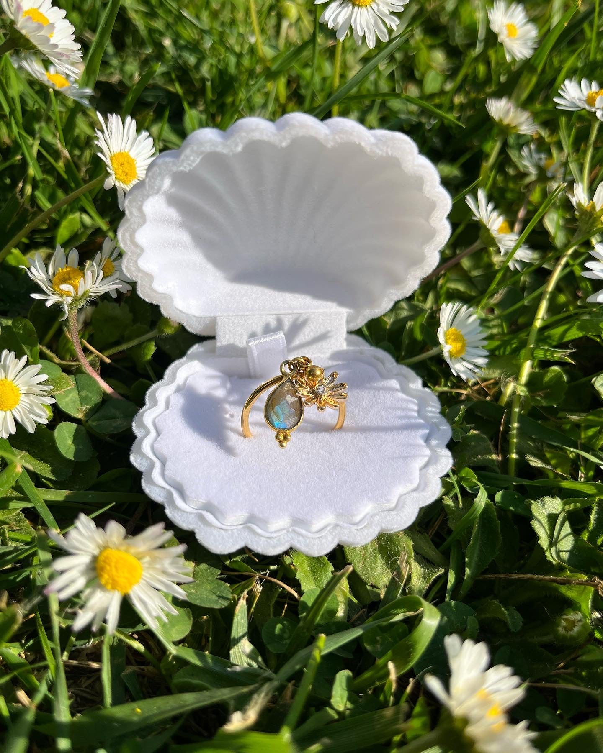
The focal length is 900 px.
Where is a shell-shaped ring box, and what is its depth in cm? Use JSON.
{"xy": [281, 300], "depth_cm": 18.4}
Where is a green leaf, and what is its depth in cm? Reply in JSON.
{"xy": [140, 715], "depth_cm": 13.7}
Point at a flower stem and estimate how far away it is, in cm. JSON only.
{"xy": [529, 358], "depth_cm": 19.3}
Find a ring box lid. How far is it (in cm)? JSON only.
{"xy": [283, 224], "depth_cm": 17.9}
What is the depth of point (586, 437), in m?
0.189
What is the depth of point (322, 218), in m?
0.178
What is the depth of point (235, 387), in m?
0.184
